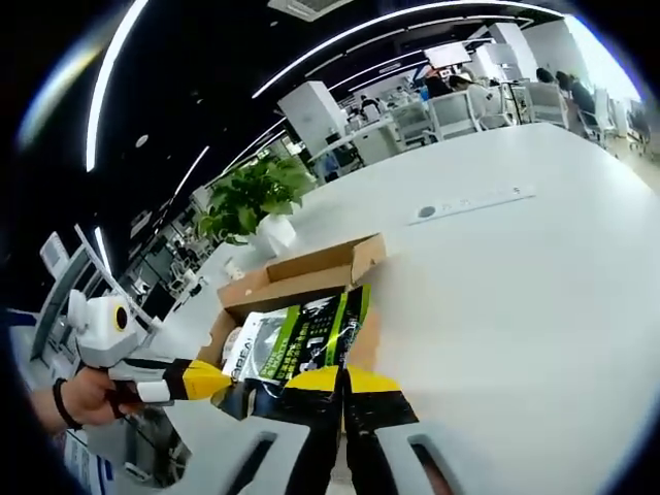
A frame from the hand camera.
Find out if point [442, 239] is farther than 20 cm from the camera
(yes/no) yes
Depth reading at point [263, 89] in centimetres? 293.5
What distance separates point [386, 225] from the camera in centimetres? 47.4
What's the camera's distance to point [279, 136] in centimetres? 508.0
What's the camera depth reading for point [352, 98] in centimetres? 497.9
